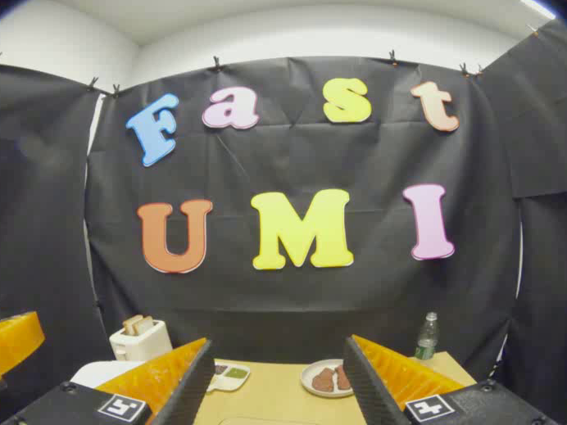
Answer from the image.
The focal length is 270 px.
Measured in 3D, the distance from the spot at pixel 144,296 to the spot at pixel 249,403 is 25.0 in.
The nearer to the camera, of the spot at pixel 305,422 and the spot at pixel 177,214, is the spot at pixel 305,422.
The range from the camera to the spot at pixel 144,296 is 35.2 in.
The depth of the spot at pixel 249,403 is 20.2 in.
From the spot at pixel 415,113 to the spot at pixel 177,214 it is 42.0 in.
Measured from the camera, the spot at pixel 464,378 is 18.5 in away.
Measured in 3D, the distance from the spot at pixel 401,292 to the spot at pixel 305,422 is 23.6 in.
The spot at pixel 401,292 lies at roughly 32.6 in from the camera.
